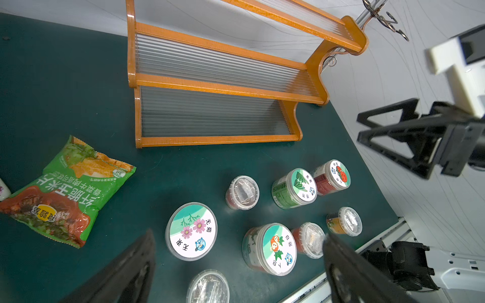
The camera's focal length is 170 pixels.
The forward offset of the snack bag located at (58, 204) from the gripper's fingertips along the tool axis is 5.2 in.
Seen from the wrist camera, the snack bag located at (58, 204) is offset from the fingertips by 10.9 in left.
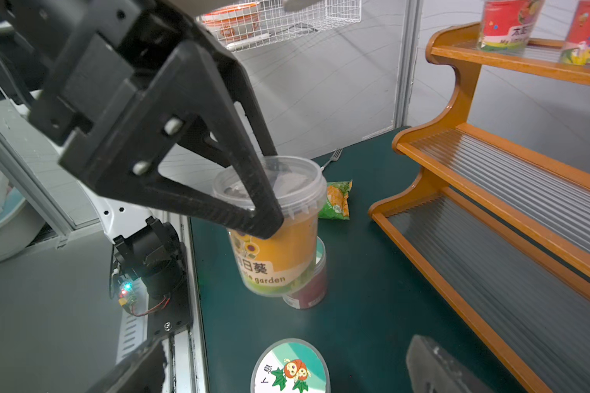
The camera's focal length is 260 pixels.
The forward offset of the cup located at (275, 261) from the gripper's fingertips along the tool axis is 2.5 in.
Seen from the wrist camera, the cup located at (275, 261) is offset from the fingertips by 0.2 in left.
